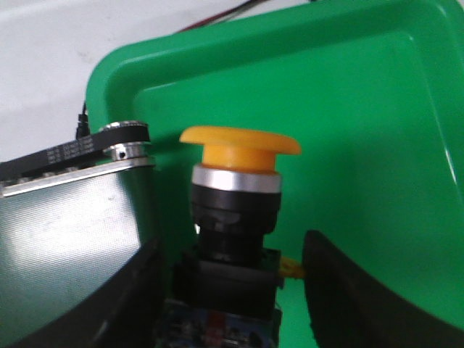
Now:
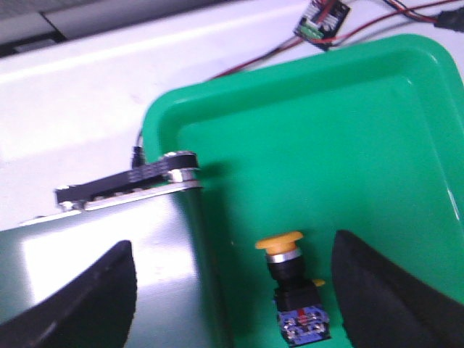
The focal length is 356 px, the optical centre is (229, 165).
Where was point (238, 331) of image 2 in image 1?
hidden
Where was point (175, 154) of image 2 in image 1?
[119, 124]
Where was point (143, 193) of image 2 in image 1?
[76, 174]
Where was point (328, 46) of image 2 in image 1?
out of view
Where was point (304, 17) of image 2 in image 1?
out of view
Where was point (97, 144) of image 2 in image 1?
[37, 111]
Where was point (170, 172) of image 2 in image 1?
[113, 148]
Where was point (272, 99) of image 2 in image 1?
[246, 58]
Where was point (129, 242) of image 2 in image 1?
on the gripper
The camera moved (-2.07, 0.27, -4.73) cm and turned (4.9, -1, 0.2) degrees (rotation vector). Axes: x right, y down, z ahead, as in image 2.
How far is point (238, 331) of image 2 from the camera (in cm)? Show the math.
Match in image 1: hidden, so can't triangulate
Depth by eye ≈ 28.6 cm
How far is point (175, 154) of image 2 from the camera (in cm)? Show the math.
Match in image 1: (119, 124)
Lens distortion: small
With the camera's turn undone = (119, 124) rotated by (-4.9, 1, -0.2) degrees = (126, 155)
Parallax in x = 126 - 175 = -49 px
Pixels from centre = 126 - 229 = -103 px
Depth = (focal length × move right - pixels from centre × move ahead) / parallax = (356 × (-2.07) - (-103) × (-4.73)) / (-49) = (-736.92 - 487.19) / (-49) = -1224.11 / (-49) = 25.0 cm
